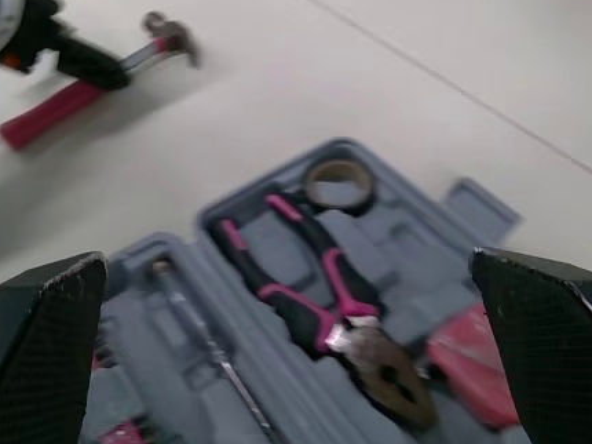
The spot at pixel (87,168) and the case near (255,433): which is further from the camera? The spot at pixel (87,168)
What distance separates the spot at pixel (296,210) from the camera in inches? Approximately 12.4 in
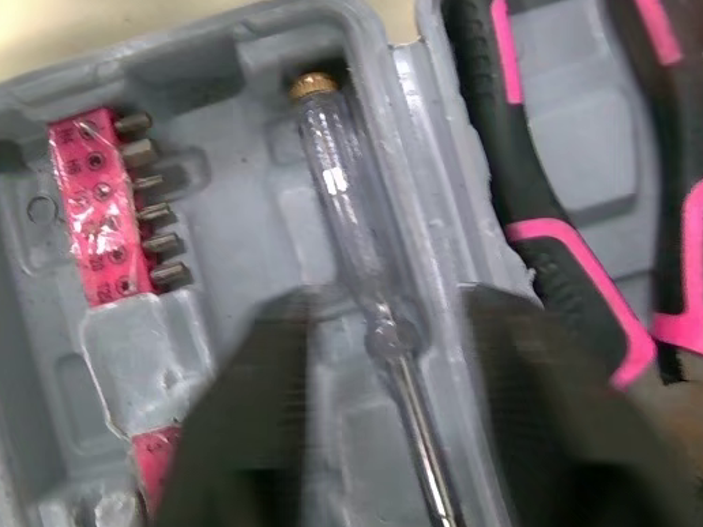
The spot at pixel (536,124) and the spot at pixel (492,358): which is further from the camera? The spot at pixel (536,124)
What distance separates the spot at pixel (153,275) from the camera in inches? Approximately 5.1 in
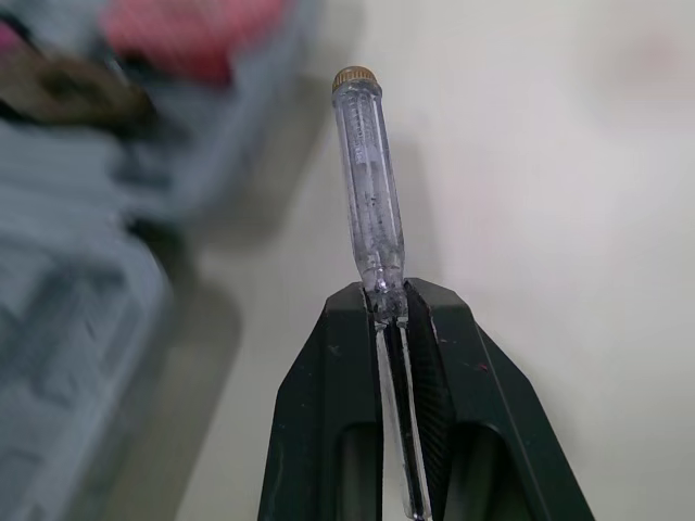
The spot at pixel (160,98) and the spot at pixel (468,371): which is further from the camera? The spot at pixel (160,98)
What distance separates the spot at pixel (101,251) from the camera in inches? Approximately 4.1 in
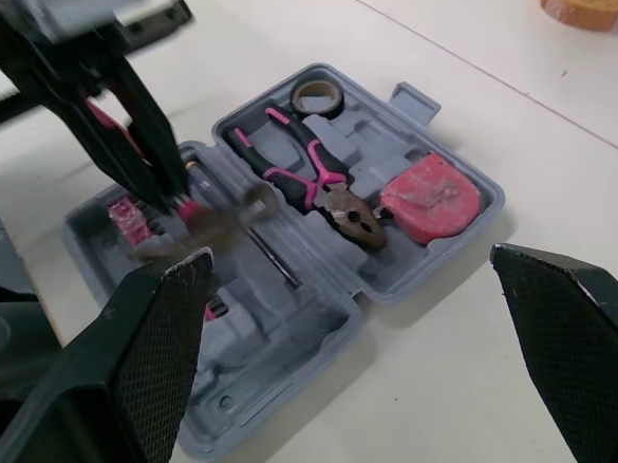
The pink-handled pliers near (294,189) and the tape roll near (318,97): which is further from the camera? The tape roll
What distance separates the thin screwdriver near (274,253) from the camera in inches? Approximately 10.6 in
